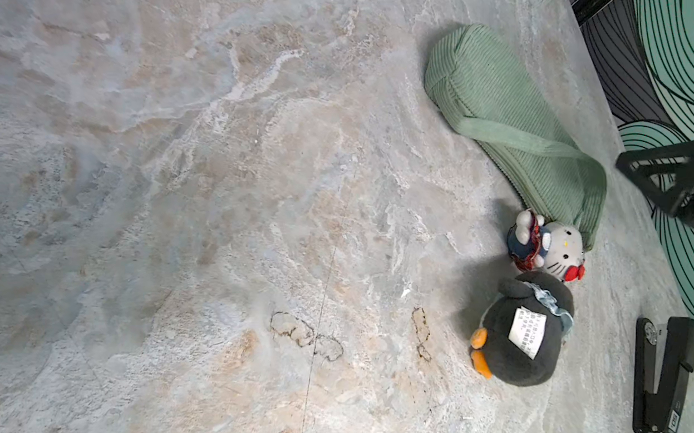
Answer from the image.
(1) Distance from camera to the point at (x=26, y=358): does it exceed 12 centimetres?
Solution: Yes.
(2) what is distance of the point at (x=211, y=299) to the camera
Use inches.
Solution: I'd say 9.9 inches.
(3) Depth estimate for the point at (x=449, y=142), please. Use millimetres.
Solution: Around 410 millimetres.
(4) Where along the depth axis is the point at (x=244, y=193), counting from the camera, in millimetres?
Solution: 288 millimetres, roughly.
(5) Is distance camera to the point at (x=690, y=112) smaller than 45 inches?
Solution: Yes.
